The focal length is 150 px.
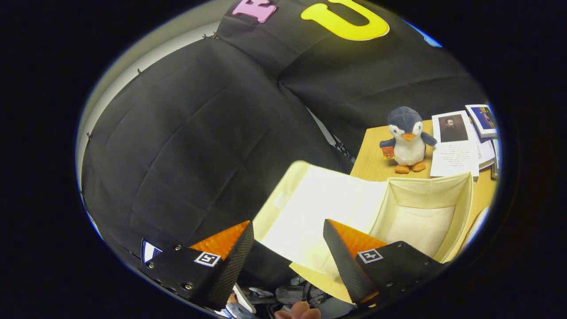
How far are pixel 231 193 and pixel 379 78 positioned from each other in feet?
3.32

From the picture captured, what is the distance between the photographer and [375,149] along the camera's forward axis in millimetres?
587

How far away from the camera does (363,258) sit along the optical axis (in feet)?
0.20

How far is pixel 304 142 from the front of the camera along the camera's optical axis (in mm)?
944

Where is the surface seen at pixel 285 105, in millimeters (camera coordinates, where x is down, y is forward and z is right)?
(-437, 860, -15)

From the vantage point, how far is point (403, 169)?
1.243ft

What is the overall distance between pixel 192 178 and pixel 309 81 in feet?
2.99

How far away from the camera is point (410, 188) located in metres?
0.23

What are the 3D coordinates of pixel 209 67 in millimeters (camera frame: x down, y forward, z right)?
(-724, 616, -508)

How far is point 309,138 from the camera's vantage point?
953 millimetres

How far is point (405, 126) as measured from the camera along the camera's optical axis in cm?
26.9

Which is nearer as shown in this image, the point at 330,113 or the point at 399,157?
the point at 399,157

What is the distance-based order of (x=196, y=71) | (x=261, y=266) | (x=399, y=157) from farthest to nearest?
(x=261, y=266) > (x=196, y=71) > (x=399, y=157)

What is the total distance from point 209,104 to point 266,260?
1.14 meters

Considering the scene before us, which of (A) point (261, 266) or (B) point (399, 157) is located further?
(A) point (261, 266)

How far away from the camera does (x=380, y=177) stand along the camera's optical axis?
464mm

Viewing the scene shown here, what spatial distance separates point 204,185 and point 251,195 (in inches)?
10.82
